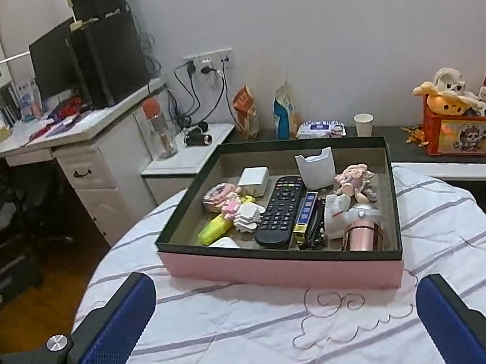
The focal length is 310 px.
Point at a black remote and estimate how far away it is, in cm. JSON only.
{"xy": [282, 211], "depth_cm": 41.9}
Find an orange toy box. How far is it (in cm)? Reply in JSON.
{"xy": [467, 130], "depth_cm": 94.3}
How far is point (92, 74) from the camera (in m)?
1.02
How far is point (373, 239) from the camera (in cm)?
32.1
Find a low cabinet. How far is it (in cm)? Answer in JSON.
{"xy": [457, 166], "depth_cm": 96.2}
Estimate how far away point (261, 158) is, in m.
0.52
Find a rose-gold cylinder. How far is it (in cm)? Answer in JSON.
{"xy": [361, 236], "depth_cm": 32.5}
